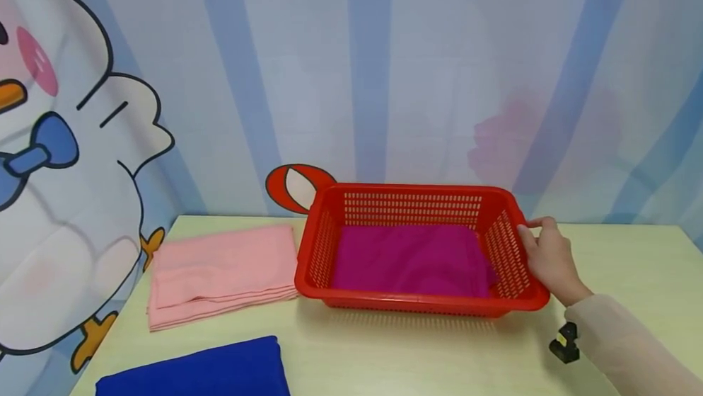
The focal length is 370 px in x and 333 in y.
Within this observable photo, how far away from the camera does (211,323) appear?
56.8 cm

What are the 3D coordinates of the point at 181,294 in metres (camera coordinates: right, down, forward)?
(-0.280, 0.176, 0.594)

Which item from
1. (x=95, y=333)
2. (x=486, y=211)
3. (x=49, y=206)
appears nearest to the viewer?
(x=49, y=206)

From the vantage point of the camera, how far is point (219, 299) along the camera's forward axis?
58.7 cm

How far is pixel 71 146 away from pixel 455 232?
60.1cm

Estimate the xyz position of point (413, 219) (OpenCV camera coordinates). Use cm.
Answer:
(11.7, 4.6, 69.1)

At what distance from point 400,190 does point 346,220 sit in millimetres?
119

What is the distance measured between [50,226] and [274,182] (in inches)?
13.57

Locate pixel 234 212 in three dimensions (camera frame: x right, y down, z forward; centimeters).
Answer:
(-24.8, 3.5, 76.7)

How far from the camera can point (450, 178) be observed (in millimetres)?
666

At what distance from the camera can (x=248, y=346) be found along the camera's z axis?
1.688 ft

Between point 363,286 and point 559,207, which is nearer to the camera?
point 363,286

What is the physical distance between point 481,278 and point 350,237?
0.231m

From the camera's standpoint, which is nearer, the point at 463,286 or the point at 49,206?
the point at 49,206

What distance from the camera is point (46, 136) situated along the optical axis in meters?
0.425

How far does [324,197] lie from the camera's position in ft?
2.127

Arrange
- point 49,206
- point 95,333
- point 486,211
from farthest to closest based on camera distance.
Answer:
point 486,211 > point 95,333 > point 49,206

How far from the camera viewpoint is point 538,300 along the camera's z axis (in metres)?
0.490

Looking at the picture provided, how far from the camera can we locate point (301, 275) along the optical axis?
1.708ft

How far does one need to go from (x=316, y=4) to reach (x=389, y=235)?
403 mm

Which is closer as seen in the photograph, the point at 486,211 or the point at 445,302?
the point at 445,302

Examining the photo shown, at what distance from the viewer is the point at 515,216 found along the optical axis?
0.599 meters

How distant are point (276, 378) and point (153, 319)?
0.237 m
